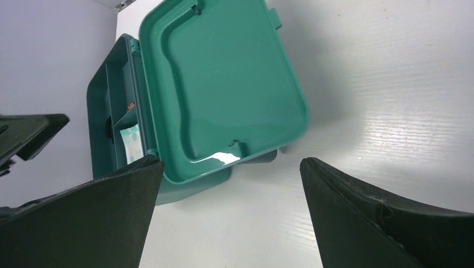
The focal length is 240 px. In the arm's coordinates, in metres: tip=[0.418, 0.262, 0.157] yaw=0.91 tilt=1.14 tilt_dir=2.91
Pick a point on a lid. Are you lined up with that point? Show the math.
Lid: at (229, 110)
Going straight down, the gripper lands at: (324, 160)
Gap right in the picture ≈ -0.065 m
Gap up in the picture ≈ 0.051 m
Picture right, in the arm's axes = (cos(yaw), sin(yaw)) = (cos(0.91), sin(0.91)) = (0.614, 0.790)
Picture up, in the arm's axes = (-sin(yaw), cos(yaw)) = (-0.790, 0.614)
Move = gap right * picture right + gap up * picture up = -0.065 * (0.614, 0.790) + 0.051 * (-0.790, 0.614) = (-0.080, -0.020) m
Target = tip + move = (0.418, 0.262) + (-0.080, -0.020) = (0.338, 0.242) m
Distance to move = sqrt((-0.080)^2 + (-0.020)^2) = 0.082 m
Lined up (within 0.02 m)? 0.082 >= 0.02, so no
